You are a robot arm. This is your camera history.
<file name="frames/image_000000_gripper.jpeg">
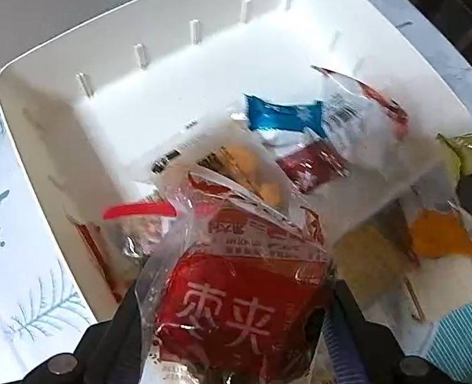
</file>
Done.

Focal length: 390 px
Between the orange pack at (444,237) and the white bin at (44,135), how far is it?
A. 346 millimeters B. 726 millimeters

A.

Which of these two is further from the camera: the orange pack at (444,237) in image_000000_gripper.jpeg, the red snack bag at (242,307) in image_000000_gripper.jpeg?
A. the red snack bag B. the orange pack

B.

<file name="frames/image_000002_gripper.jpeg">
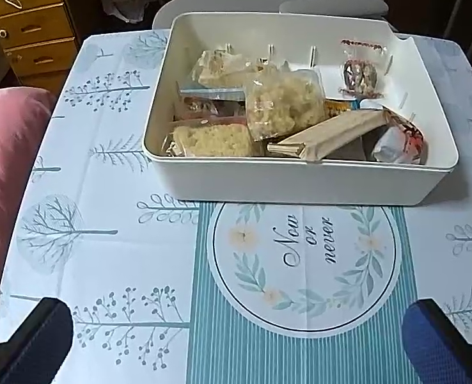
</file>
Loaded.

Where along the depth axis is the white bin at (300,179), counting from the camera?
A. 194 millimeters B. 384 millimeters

B.

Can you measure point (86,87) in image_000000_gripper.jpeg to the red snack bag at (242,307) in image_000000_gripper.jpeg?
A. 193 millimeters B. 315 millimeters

B.

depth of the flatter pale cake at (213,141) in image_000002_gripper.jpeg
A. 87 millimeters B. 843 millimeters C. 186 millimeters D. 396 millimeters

D.

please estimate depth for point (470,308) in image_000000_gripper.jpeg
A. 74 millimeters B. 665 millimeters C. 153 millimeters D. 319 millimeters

D.

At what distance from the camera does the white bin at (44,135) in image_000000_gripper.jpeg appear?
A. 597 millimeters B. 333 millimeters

B.

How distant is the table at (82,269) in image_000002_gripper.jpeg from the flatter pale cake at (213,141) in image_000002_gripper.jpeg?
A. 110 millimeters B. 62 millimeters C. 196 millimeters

C.

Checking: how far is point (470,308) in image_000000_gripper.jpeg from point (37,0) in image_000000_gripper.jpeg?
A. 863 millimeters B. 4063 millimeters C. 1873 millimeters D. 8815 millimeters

A.

